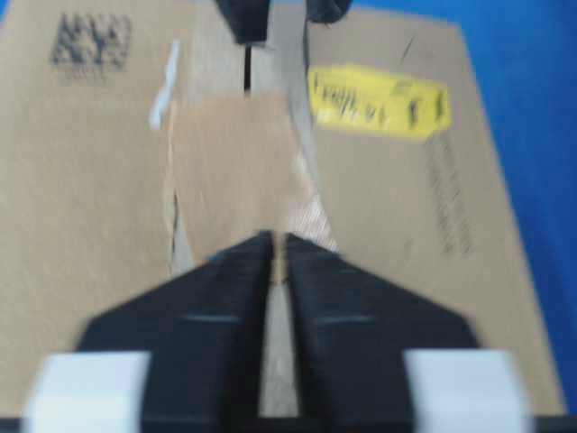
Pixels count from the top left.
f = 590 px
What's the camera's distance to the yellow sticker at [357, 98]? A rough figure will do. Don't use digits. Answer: ten inches
